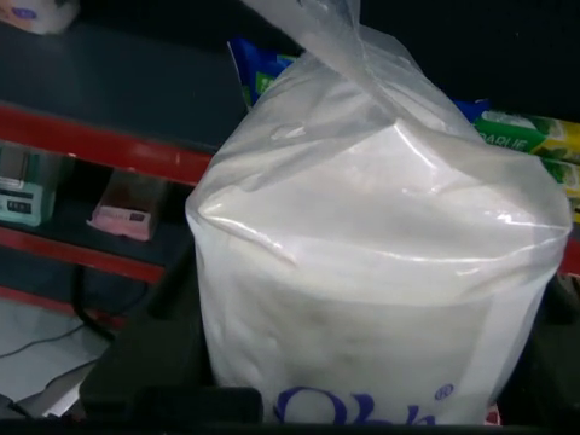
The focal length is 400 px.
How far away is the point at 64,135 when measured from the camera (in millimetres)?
440

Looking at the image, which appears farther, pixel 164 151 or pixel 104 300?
pixel 104 300

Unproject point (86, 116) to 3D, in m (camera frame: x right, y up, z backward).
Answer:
(-0.216, 0.107, -0.434)

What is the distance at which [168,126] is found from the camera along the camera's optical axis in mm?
431

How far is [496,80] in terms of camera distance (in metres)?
0.488

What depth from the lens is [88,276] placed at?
1.217m

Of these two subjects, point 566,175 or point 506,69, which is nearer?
point 566,175

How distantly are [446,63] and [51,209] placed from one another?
776 millimetres

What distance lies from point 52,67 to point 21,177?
0.432 m

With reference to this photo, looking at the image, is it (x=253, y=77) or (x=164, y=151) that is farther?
(x=164, y=151)

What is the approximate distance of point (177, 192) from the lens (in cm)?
84.6

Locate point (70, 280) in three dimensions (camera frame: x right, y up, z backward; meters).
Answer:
(-0.654, -0.190, -1.223)

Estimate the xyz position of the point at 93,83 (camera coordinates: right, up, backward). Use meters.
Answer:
(-0.219, 0.149, -0.455)

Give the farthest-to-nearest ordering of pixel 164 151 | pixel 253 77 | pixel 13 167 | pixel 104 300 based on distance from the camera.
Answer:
pixel 104 300 → pixel 13 167 → pixel 164 151 → pixel 253 77

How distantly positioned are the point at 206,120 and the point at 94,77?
14.0 centimetres

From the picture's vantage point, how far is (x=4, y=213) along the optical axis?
0.813m

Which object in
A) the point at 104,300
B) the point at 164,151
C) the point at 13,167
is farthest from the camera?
the point at 104,300

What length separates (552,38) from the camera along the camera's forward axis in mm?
506

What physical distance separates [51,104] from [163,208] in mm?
405

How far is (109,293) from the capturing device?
3.955 ft

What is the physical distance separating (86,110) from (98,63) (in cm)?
7.0

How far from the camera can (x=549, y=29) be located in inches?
19.97

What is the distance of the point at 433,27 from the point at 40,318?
1.364 metres
